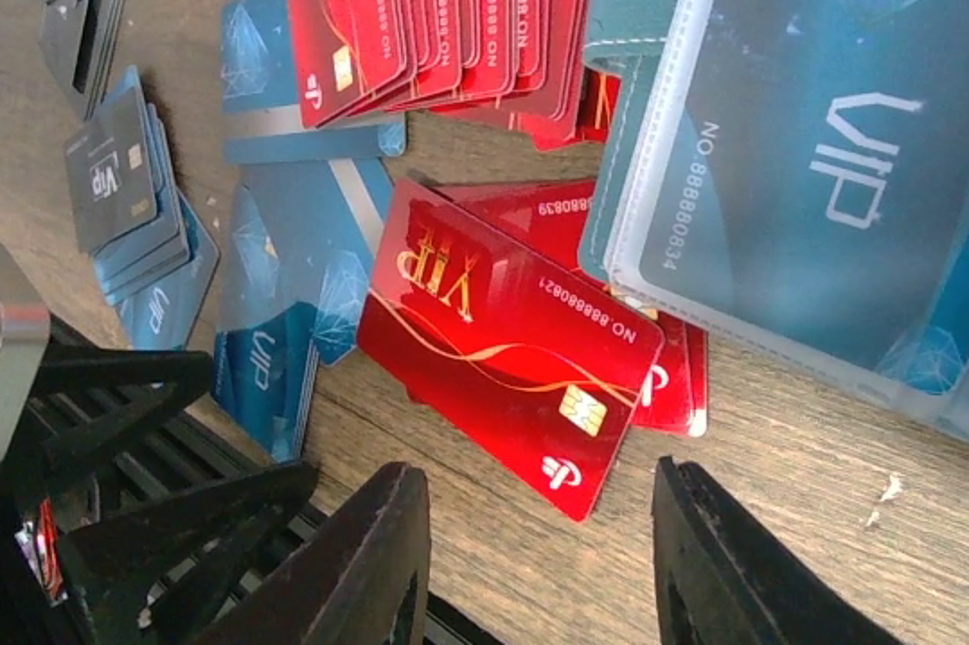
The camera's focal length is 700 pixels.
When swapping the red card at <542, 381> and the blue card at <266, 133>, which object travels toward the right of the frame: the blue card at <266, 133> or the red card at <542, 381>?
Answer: the blue card
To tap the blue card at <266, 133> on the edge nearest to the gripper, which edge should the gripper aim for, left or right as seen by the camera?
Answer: right
